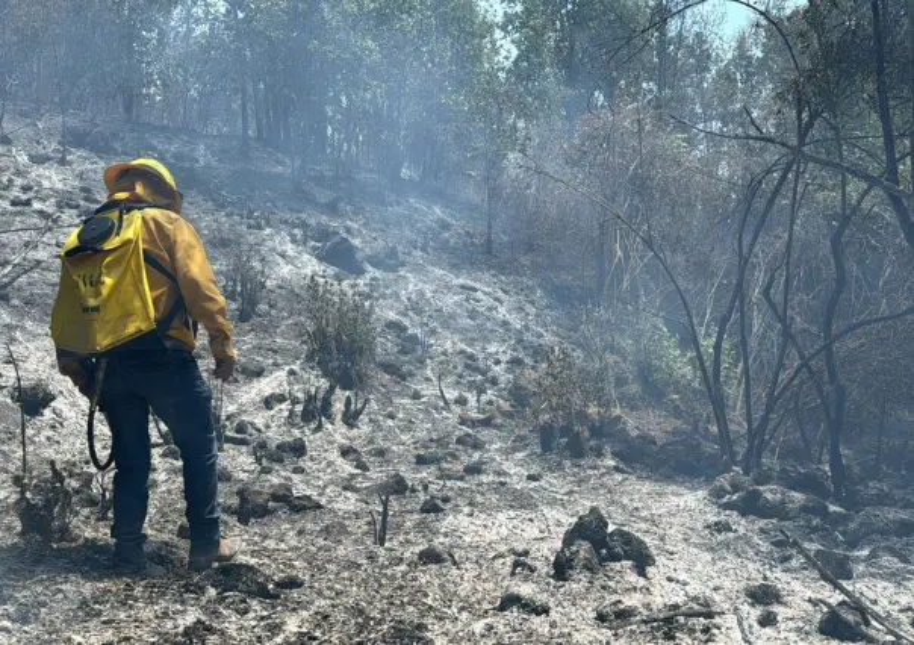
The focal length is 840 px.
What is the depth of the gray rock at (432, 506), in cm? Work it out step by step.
Opposite edges: (419, 509), (445, 509)
Real size ≈ 17.1 cm
Size in the image = 445 - 419 = 26 px
Distance from the camera = focal length × real size / size in the image = 840 × 17.1 / 26 = 552.5 cm
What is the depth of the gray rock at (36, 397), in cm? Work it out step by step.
Opposite edges: (14, 386), (42, 414)
Real size ≈ 27.6 cm
Size in the image = √((42 - 14)² + (414 - 386)²) = 40 px
Distance from the camera = focal length × real size / size in the image = 840 × 27.6 / 40 = 579.6 cm
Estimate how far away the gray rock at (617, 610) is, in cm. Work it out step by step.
Opposite edges: (594, 618), (640, 610)
Real size ≈ 21.2 cm
Size in the image = √((640 - 594)² + (618 - 610)²) = 47 px
Distance from the camera = focal length × real size / size in the image = 840 × 21.2 / 47 = 378.9 cm
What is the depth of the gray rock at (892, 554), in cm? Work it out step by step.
Opposite edges: (864, 557), (913, 562)
Real size ≈ 31.9 cm
Size in the image = √((913 - 864)² + (562 - 557)²) = 49 px
Distance from the camera = focal length × real size / size in the image = 840 × 31.9 / 49 = 546.9 cm
